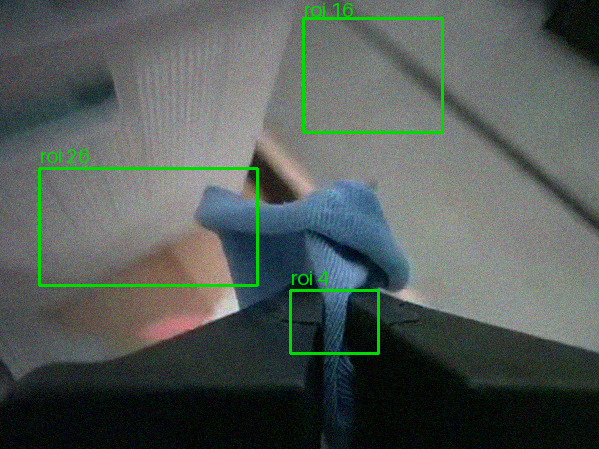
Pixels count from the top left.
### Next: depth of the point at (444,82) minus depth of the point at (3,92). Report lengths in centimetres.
165.6

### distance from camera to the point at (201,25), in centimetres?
15.8

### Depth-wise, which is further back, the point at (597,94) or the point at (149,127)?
point at (597,94)

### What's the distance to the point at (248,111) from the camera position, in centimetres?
23.5

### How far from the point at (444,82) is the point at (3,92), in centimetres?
189.8

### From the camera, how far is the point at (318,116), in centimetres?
155.7

